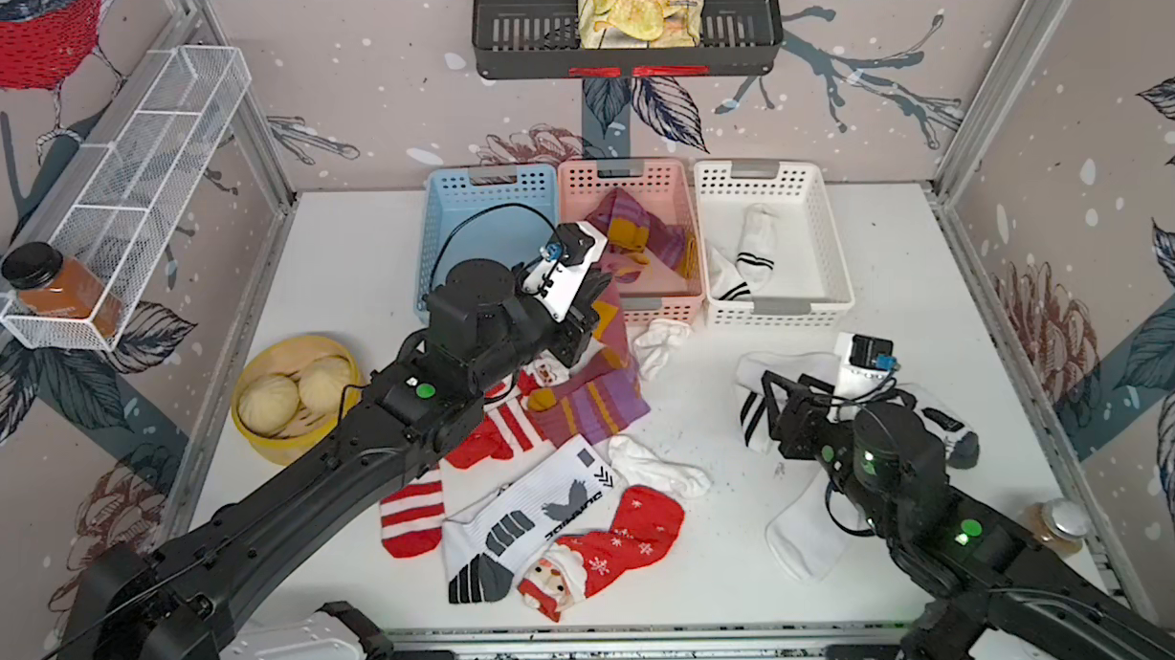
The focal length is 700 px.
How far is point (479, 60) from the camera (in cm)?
91.7
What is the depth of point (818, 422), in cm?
69.2
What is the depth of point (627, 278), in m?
1.098
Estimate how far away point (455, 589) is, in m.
0.801
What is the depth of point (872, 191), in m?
1.213
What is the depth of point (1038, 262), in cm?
103.2
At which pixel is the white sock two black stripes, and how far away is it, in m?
(757, 256), 1.103 m
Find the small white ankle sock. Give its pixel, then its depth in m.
(631, 463), 0.889 m
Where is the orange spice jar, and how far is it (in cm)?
(46, 284), 60.5 cm
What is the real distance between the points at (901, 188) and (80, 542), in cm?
128.6
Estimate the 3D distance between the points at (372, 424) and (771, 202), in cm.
84.8
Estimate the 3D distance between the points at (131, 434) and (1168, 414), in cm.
125.7
